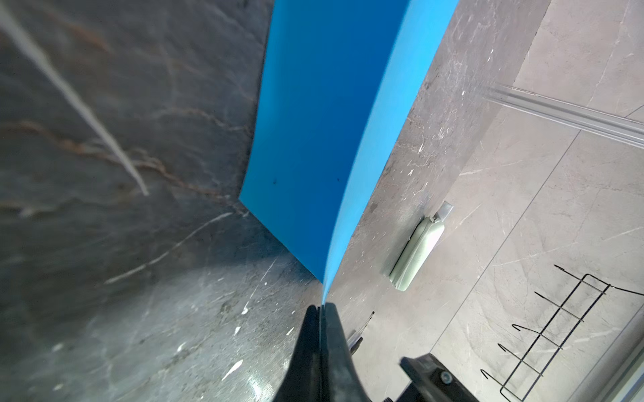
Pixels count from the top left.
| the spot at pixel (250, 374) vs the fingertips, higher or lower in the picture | lower |
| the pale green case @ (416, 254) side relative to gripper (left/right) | right |
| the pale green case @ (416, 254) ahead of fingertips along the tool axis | 12.0 in |
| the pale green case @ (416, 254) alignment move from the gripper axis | right by 8.2 in, then down by 9.4 in |
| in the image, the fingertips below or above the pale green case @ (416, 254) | below |
